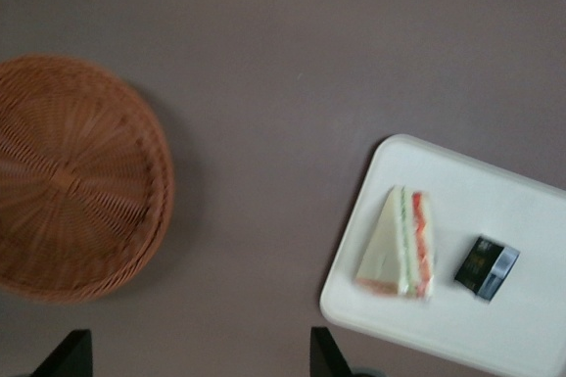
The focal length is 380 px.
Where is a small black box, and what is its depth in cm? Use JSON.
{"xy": [489, 263], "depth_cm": 47.7}
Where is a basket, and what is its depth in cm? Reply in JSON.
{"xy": [58, 176], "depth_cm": 48.5}
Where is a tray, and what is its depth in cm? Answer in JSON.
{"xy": [510, 337], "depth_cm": 53.0}
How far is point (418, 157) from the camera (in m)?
0.500
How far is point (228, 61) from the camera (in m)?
0.483
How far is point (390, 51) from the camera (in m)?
0.484
